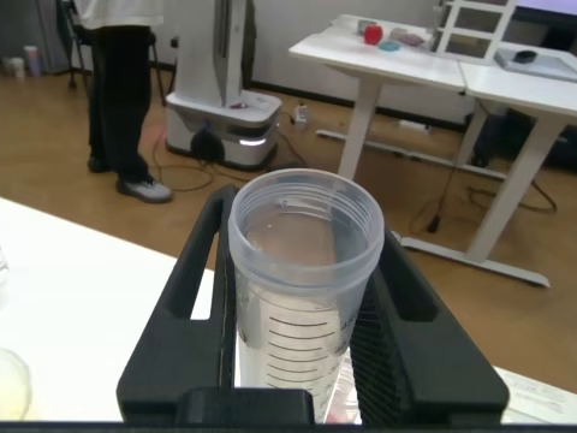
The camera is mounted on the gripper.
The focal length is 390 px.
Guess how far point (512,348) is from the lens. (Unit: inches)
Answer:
It's roughly 53.7 in from the lens.
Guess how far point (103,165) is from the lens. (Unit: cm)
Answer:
185.5 cm or so.
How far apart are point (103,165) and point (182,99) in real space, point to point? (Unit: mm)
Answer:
approx 526 mm
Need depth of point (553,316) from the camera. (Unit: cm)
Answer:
Roughly 152.5 cm from the viewpoint.
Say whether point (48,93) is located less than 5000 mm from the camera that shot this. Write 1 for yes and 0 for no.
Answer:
1
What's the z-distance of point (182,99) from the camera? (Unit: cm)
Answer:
Depth: 200.6 cm.
